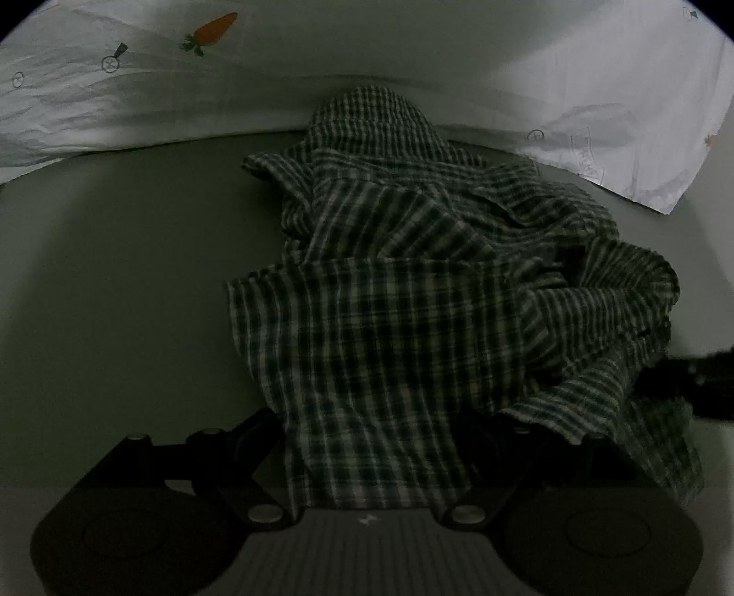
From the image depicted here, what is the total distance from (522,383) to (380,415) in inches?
2.48

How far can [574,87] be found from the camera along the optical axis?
12.30 inches

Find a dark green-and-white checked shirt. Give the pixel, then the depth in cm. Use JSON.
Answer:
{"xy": [413, 284], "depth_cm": 13.8}

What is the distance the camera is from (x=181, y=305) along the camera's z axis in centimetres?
18.6

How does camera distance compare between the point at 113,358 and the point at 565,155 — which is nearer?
the point at 113,358

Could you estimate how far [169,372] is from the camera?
16.0cm

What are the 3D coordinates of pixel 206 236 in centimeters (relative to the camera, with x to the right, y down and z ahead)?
(-11.7, -6.2, 22.4)

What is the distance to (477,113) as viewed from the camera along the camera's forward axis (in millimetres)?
361

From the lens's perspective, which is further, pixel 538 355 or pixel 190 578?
pixel 538 355

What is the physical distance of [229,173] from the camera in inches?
10.99

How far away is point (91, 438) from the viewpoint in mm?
127

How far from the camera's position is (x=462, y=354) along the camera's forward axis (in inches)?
5.56

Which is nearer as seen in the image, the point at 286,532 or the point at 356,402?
the point at 286,532

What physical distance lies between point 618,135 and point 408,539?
0.583m

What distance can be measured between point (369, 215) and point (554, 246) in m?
0.123

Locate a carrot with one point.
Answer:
(213,30)

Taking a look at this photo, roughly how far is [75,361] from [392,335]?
18.6 cm

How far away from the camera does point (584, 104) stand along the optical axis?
13.05 inches

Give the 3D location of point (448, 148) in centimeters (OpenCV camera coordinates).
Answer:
(8.3, -17.8, 31.4)
